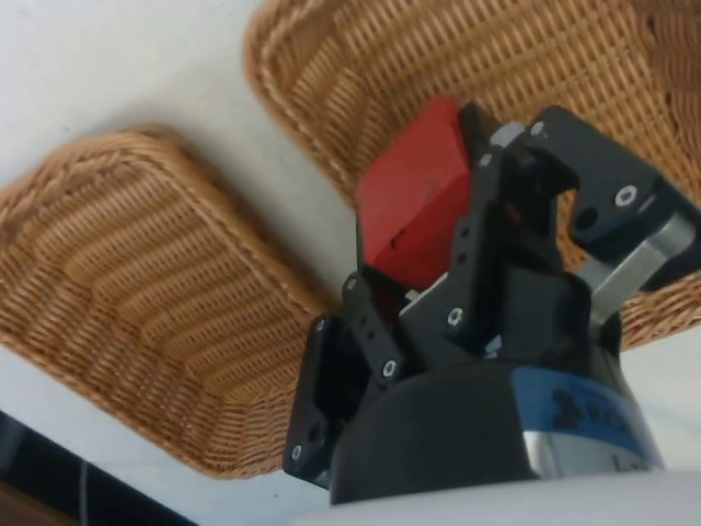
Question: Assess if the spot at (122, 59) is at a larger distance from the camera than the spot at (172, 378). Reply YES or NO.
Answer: NO

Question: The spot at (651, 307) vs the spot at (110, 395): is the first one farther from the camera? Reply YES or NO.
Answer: NO

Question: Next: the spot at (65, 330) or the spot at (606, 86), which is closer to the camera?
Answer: the spot at (606, 86)

